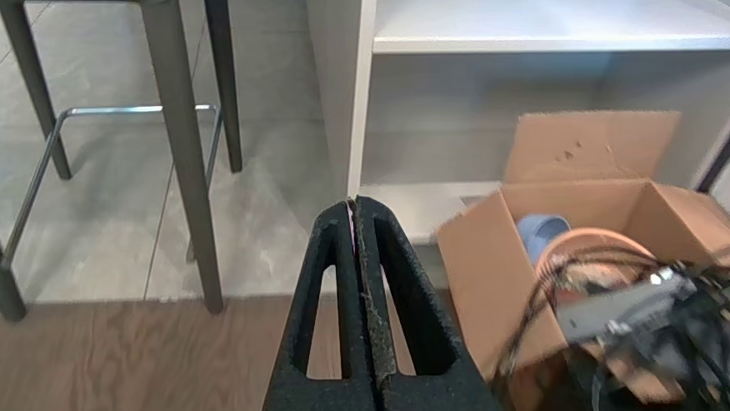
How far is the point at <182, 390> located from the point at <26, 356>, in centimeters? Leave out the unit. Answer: 27.9
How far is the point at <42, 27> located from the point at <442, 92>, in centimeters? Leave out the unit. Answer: 151.7
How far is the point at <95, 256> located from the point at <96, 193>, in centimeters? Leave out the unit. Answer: 21.1
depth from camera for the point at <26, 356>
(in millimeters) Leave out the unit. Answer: 832
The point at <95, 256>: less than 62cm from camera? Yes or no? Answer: no
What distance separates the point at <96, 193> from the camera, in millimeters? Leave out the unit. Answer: 1170
